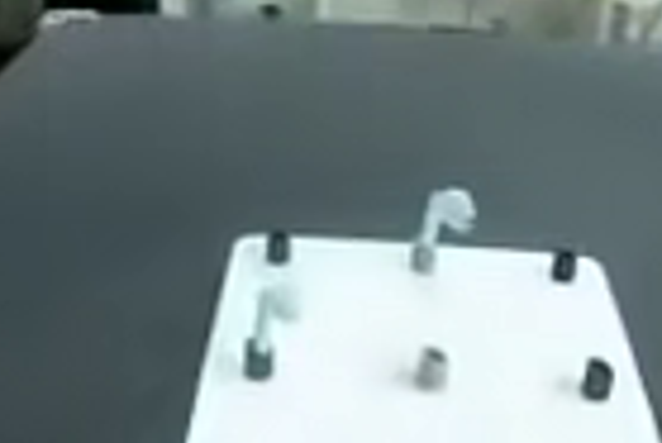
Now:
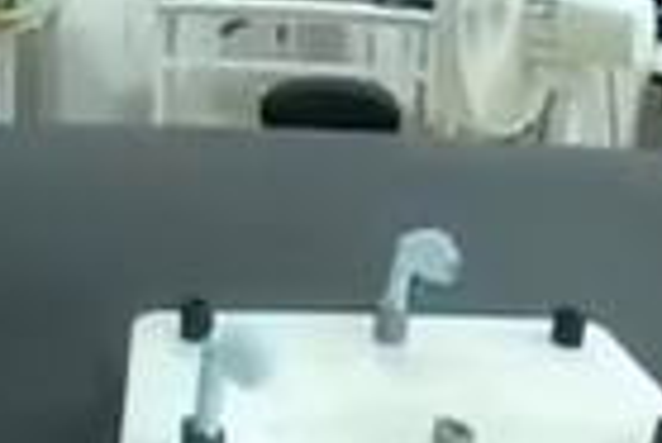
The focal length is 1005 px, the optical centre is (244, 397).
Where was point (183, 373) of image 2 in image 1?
[250, 303]
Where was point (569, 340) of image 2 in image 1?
[563, 276]
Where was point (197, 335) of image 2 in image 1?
[277, 261]
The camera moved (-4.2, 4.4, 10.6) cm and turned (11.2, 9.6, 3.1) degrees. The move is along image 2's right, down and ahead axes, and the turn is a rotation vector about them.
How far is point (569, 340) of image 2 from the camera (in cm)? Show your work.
Match in image 1: (563, 276)
Lens distortion: too large to triangulate
Depth by eye ≈ 31.3 cm
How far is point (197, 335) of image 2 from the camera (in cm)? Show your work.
Match in image 1: (277, 261)
Lens distortion: small
Corrected for the turn = (277, 261) rotated by (-11.2, -9.6, -3.1) degrees = (106, 461)
Disparity in y = 461 − 335 = 126 px
Pixels from centre = 461 − 397 = 64 px
Depth = (focal length × move down − pixels from centre × move ahead) / disparity = (1005 × 4.4 − 64 × 10.6) / 126 = (4422 − 678.4) / 126 = 3743.6 / 126 = 29.7 cm
